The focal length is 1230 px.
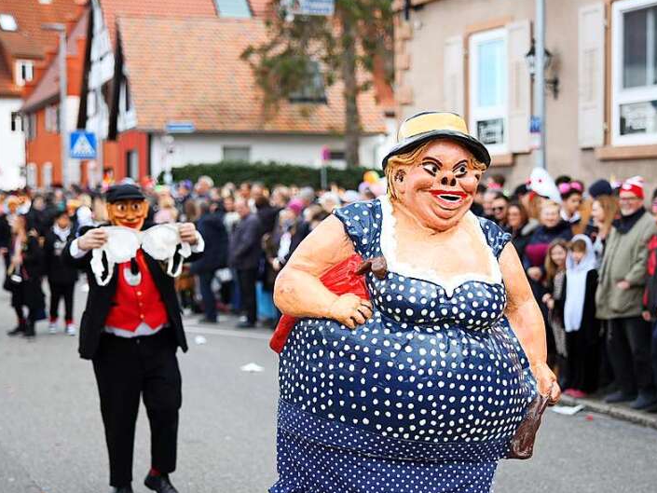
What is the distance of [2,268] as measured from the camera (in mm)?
28543

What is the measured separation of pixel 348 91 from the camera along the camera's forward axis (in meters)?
34.8

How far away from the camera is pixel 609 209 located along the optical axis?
10906 millimetres

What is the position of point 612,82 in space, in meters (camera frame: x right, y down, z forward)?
(3.43, -1.98, 14.99)

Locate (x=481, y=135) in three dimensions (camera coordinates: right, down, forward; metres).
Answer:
(2.21, -1.60, 17.90)

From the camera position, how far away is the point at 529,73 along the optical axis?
53.1ft

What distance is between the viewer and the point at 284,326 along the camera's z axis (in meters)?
3.90

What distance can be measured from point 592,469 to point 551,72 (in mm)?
8904

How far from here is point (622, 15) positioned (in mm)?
14869

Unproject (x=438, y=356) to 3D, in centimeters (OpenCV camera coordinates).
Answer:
(32, 32, 359)

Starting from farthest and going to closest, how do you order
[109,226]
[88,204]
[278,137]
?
[278,137] > [88,204] > [109,226]

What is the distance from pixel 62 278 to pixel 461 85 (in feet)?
21.4

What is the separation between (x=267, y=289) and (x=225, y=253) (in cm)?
129

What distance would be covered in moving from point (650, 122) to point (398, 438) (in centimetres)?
1161

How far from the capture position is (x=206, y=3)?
50090 mm

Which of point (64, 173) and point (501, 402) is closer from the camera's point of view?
point (501, 402)

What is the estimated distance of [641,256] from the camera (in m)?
10.1

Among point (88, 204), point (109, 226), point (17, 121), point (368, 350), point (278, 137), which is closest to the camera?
point (368, 350)

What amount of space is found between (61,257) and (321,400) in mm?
3661

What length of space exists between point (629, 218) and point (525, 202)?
1869 millimetres

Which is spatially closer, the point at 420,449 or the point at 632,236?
the point at 420,449

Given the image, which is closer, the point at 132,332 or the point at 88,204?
the point at 132,332

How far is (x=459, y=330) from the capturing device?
366 centimetres
